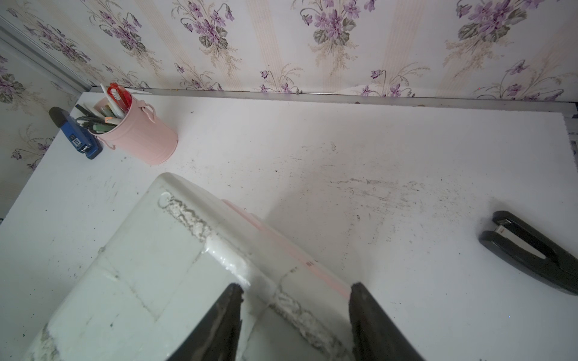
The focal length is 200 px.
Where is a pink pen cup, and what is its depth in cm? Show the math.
Location: (141, 136)
Opposite edges: (122, 120), (165, 160)
Size in the image = √((165 − 122)² + (160 − 120)²) = 59 px
Physical size ≈ 10.7 cm
Depth = focal length × physical size / size in the image = 200 × 10.7 / 59 = 36.3 cm
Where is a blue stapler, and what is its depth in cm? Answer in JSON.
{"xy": [79, 136], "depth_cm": 47.2}
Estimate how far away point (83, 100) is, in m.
0.580
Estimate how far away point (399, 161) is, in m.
0.344
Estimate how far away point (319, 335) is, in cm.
8.6
